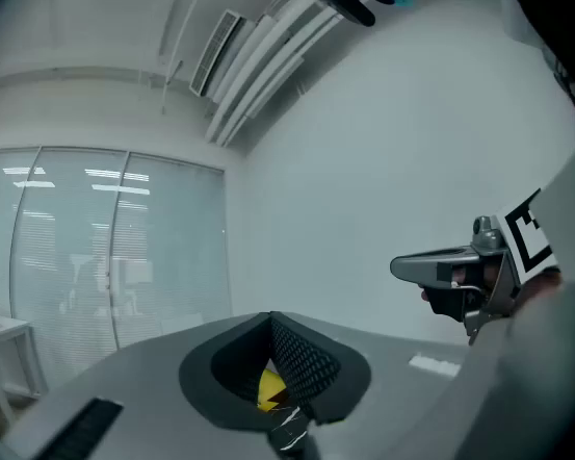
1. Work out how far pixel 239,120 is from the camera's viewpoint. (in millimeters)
1549 millimeters
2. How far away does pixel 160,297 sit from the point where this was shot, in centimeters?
107.2 centimeters
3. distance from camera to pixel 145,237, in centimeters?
110.2 centimeters
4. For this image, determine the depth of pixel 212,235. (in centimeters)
155.8 centimeters
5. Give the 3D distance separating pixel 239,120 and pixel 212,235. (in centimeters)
137.2 centimeters
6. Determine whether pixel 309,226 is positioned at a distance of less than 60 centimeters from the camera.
no
